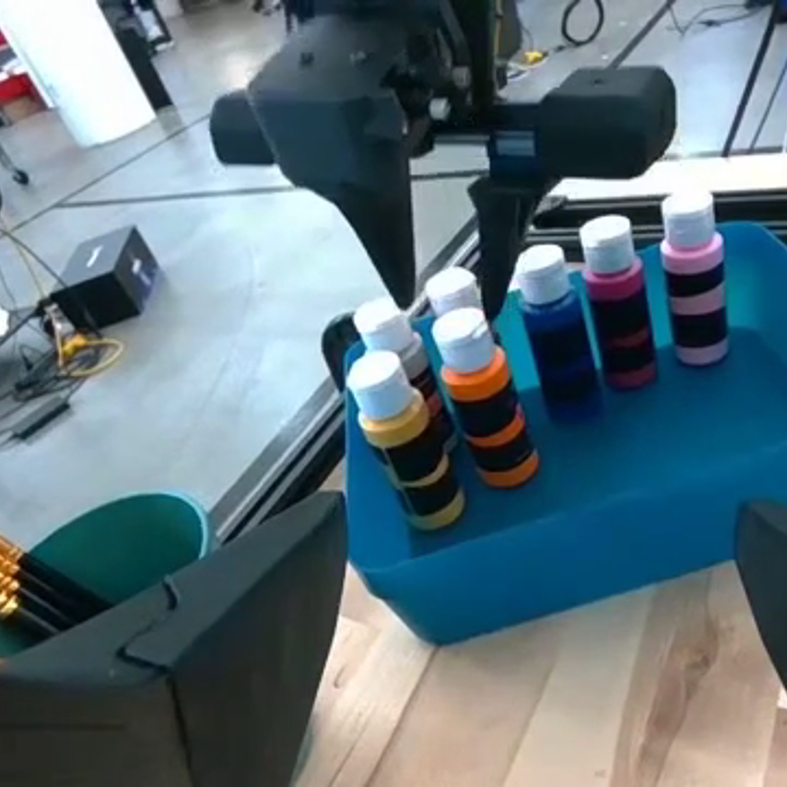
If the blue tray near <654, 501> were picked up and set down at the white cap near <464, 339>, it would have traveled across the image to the left.
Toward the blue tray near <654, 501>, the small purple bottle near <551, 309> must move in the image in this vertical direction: down.
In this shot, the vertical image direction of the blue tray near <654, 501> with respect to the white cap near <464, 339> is down.
